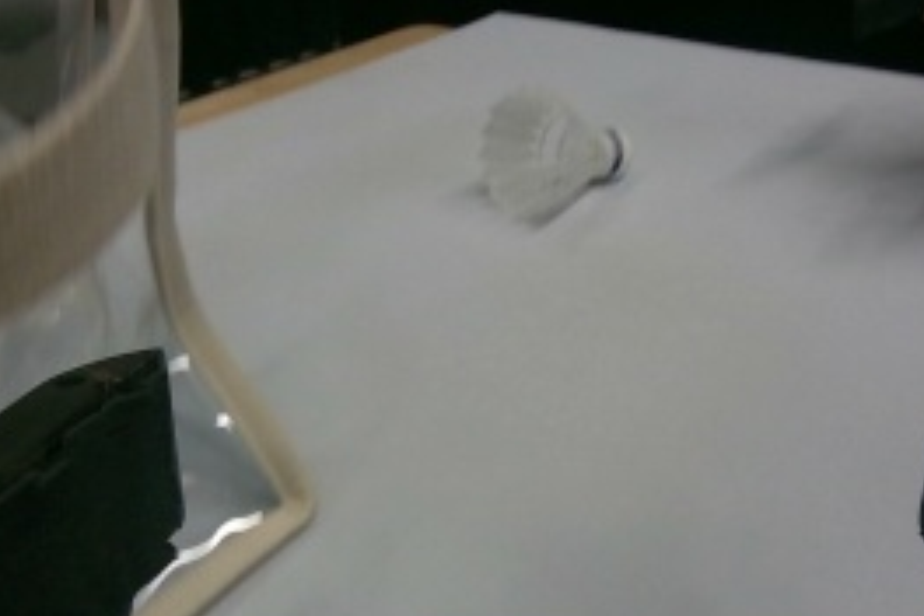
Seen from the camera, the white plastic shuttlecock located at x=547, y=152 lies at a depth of 0.378 m.
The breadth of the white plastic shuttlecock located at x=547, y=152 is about 0.059 m.
